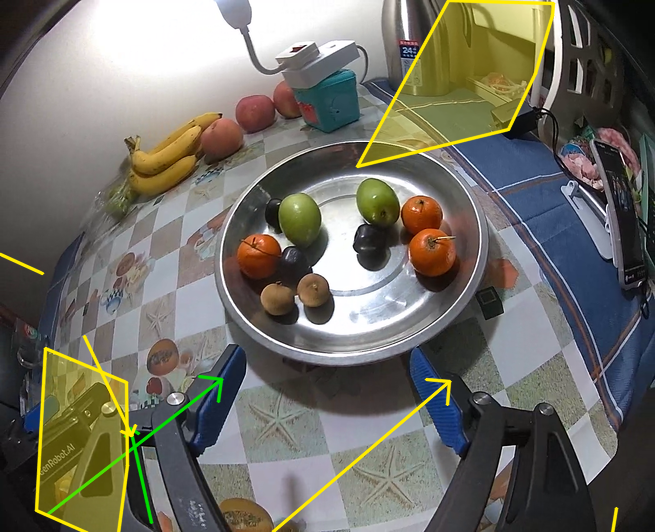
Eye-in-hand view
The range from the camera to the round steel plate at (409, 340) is 0.138 meters.
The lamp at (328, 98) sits 0.273 meters from the camera.
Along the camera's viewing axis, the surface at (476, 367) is 0.147 meters out.
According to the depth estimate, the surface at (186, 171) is 0.353 meters from the camera.
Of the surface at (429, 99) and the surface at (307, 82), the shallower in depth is the surface at (307, 82).
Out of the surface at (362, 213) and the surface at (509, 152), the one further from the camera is the surface at (509, 152).
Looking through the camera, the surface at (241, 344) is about 0.198 meters away.
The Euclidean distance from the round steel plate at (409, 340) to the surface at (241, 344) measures 0.135 meters.
